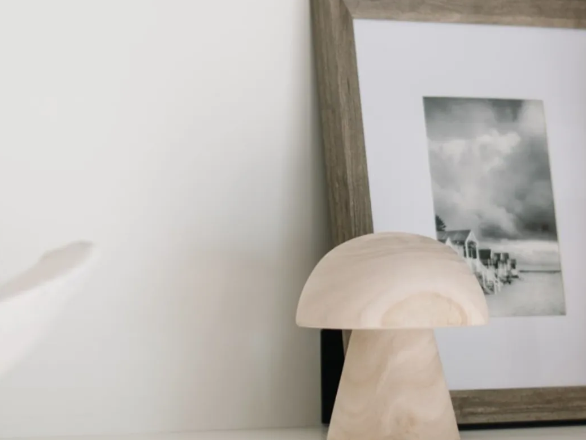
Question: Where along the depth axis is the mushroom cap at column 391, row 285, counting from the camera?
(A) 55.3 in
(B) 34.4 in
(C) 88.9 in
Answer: (A) 55.3 in

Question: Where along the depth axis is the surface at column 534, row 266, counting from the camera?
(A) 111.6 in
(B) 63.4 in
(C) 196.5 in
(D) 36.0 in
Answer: (B) 63.4 in

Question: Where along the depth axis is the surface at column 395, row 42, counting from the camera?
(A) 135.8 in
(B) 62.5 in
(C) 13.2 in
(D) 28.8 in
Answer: (B) 62.5 in

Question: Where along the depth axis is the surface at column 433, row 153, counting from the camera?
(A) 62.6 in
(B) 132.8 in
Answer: (A) 62.6 in

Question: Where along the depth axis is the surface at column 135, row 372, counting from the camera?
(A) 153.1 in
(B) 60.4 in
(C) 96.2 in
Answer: (B) 60.4 in

